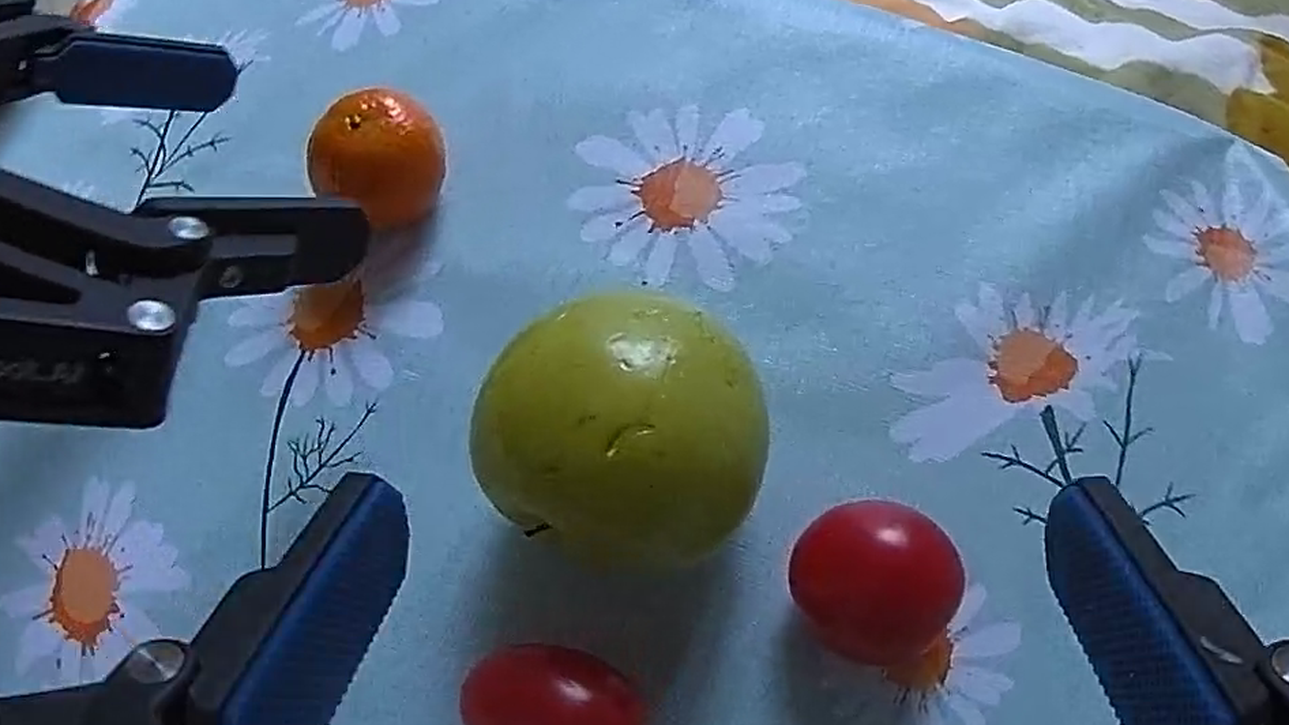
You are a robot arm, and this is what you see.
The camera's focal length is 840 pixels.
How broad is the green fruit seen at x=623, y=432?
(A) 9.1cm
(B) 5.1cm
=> (B) 5.1cm
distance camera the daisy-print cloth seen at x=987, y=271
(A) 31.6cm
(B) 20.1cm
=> (B) 20.1cm
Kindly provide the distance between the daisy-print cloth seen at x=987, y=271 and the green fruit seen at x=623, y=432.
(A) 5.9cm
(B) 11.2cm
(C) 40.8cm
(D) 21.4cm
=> (B) 11.2cm
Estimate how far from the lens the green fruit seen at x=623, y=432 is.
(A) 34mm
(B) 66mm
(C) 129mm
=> (C) 129mm
